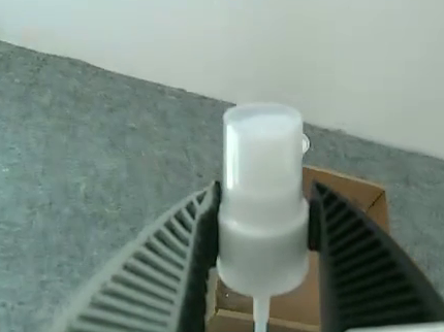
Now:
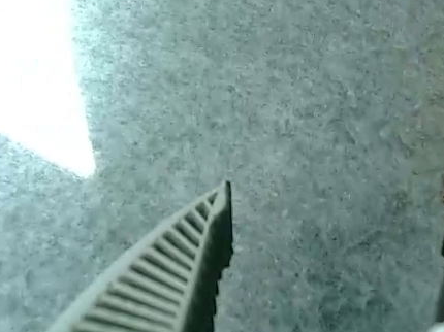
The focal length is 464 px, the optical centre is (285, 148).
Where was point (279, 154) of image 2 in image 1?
out of view
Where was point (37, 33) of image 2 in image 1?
out of view
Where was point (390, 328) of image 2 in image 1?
out of view
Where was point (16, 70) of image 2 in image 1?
out of view
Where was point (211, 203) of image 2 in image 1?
moved
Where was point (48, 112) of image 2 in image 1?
out of view
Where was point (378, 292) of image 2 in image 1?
out of view
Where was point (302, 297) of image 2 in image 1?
out of view
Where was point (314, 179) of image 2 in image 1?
out of view
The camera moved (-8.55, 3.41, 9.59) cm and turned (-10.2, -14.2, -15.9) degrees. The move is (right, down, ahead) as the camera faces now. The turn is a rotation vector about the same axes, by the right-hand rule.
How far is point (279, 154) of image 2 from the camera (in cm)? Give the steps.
Match in image 1: out of view, so can't triangulate
Estimated depth ≈ 24.8 cm
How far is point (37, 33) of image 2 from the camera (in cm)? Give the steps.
Match in image 1: out of view, so can't triangulate
Estimated depth ≈ 24.4 cm
